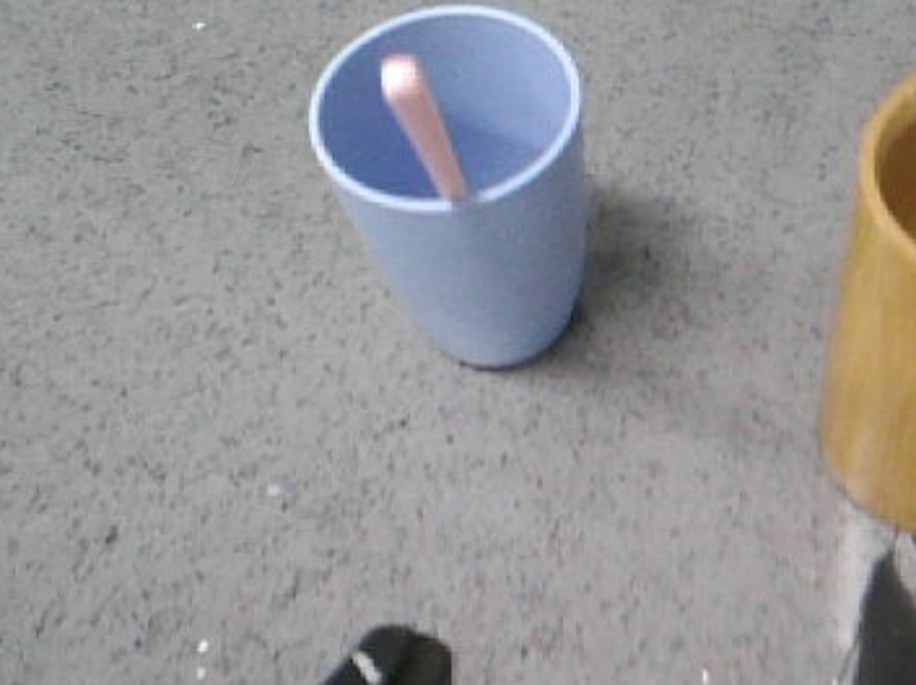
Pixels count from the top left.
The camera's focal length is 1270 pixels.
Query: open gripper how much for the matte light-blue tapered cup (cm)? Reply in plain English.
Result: A gripper closing on the matte light-blue tapered cup needs an opening of about 7.1 cm.
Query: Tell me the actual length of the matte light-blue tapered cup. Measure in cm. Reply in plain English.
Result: A ruler laid along the matte light-blue tapered cup would read about 11.4 cm.
